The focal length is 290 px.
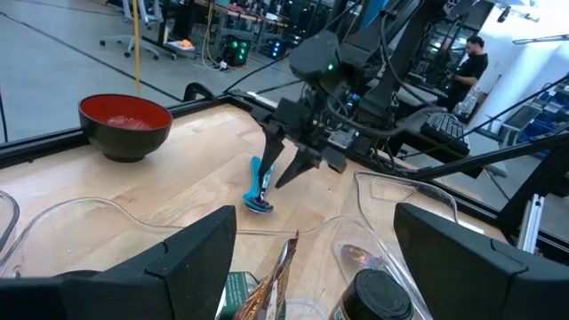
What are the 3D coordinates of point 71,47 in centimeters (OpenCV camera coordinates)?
(-229.0, -122.6, 302.7)

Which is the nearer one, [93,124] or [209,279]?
[209,279]

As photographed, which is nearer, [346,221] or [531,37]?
[346,221]

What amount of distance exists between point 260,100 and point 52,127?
5.605 ft

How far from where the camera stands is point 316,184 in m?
0.54

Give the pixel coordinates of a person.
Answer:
[467,61]

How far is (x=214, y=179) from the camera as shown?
0.44 metres

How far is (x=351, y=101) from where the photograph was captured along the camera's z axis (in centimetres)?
50.8

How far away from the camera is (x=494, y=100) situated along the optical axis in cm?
433.3

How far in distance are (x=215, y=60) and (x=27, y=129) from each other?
2.87 m

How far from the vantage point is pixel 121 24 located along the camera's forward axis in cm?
435.5

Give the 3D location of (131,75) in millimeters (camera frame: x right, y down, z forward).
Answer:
(-1599, -901, 2933)

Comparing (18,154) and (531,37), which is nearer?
(18,154)

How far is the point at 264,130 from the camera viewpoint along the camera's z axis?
0.49 meters

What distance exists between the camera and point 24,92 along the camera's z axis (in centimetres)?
202.7

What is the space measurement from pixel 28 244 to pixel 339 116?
1.342 ft

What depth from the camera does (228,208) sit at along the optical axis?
0.335 ft

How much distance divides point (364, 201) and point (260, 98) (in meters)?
0.44
